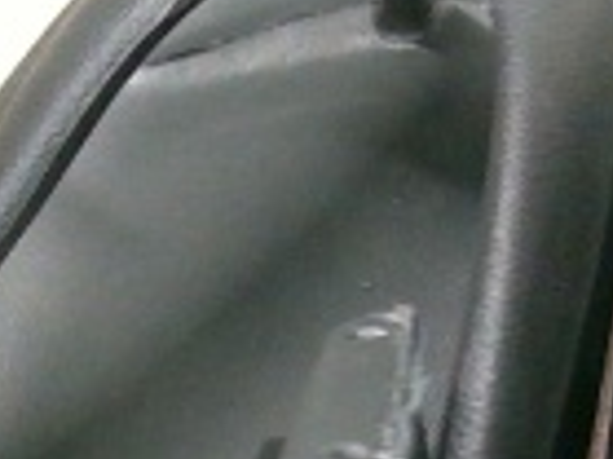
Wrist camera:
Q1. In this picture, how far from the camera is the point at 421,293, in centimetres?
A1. approximately 13.5 cm

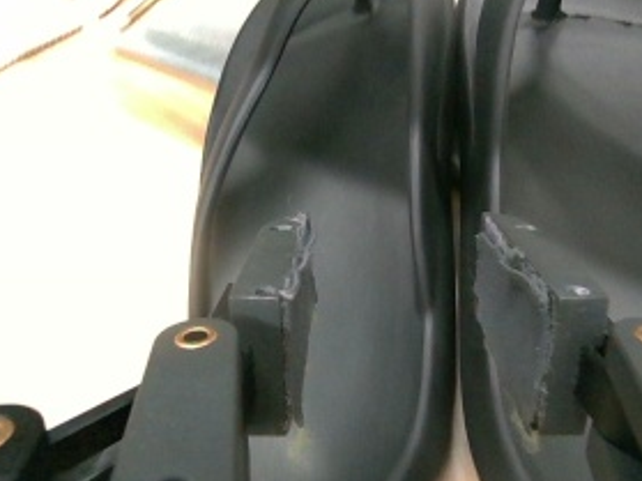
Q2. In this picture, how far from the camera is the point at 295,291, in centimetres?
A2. approximately 7.7 cm

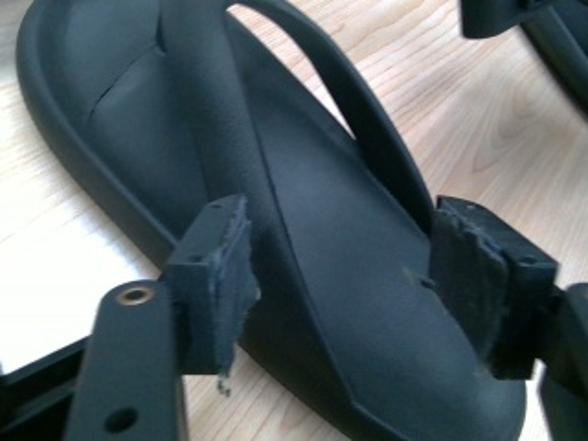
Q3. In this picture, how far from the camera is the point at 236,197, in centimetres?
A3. approximately 10.0 cm

